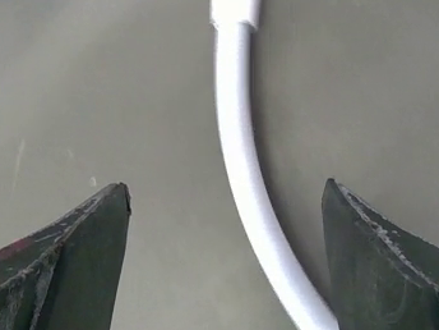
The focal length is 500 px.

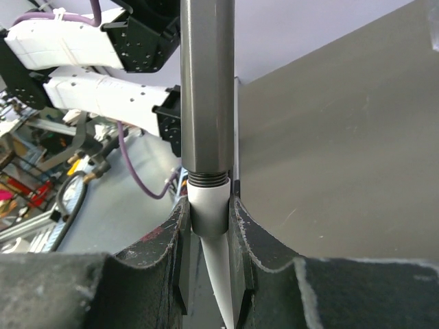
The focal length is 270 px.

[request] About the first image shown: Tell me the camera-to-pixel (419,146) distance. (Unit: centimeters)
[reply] roughly 19.8 centimeters
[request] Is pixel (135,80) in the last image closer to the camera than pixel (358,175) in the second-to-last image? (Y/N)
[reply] N
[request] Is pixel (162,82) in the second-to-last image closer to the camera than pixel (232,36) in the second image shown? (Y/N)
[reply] N
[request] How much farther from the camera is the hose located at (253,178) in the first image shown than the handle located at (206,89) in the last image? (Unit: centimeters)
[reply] 10.5 centimeters
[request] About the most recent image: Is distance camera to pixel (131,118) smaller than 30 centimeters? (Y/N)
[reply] N
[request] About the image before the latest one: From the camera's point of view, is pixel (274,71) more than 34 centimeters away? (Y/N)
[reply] N
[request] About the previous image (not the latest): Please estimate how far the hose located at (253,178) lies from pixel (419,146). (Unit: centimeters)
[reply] roughly 6.9 centimeters
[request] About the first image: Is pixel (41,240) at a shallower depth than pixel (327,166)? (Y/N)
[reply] Y
